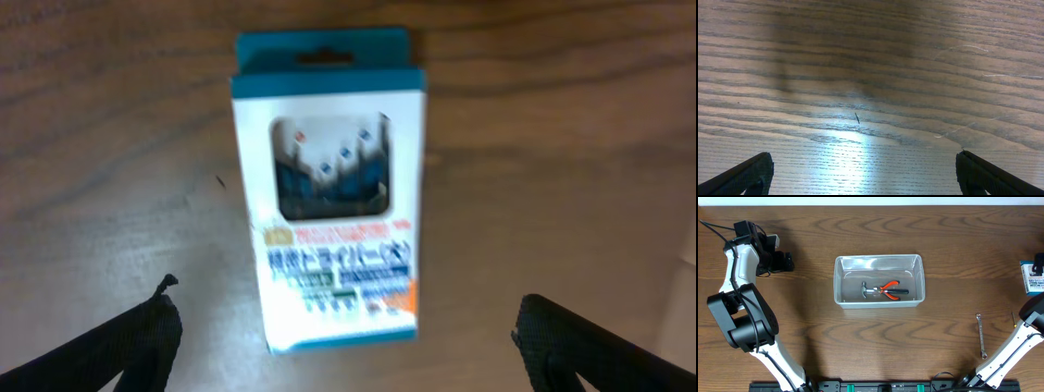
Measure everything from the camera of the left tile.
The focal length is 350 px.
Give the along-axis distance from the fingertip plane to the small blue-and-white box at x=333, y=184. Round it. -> about 3 inches
